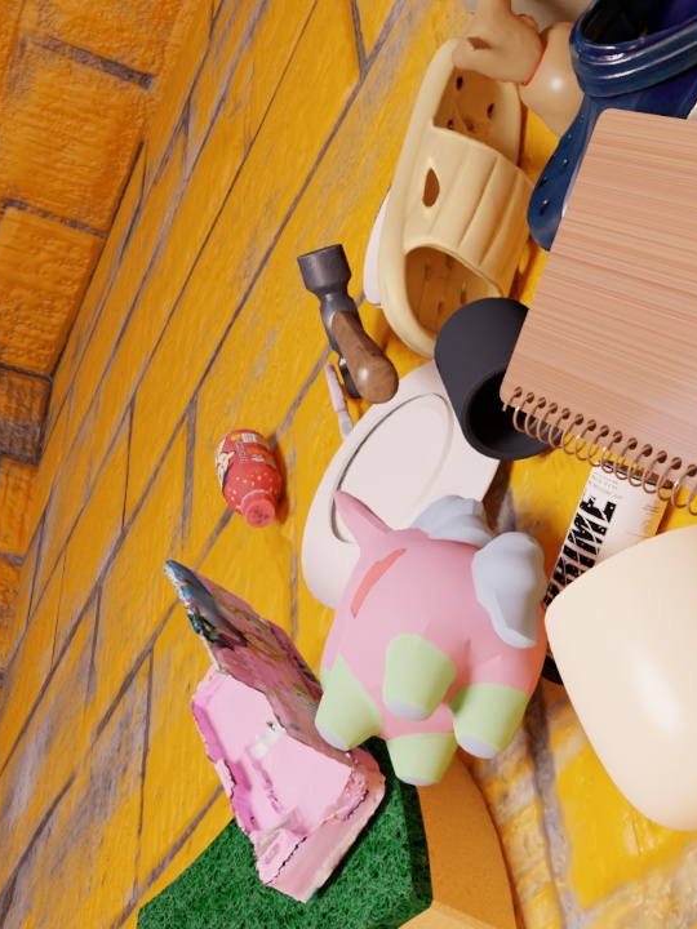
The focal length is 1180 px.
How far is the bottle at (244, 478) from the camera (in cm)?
118.4
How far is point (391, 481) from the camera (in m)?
0.822
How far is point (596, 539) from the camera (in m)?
0.586
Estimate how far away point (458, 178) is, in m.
0.769
